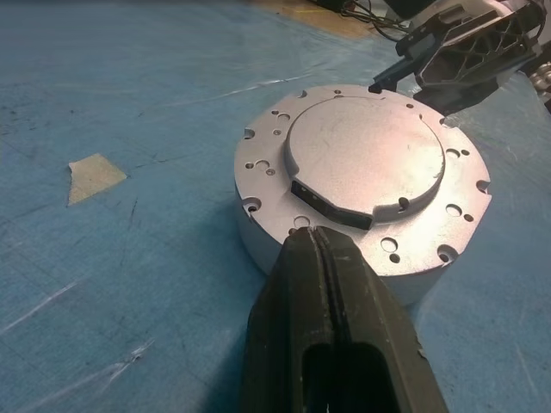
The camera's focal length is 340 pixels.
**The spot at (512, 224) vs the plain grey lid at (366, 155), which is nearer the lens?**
plain grey lid at (366, 155)

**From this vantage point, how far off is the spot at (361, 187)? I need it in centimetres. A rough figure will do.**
11

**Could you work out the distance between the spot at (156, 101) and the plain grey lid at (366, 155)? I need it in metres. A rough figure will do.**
0.16

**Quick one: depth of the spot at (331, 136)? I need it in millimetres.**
125

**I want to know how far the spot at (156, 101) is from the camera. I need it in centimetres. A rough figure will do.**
22

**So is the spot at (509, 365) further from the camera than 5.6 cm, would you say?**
yes

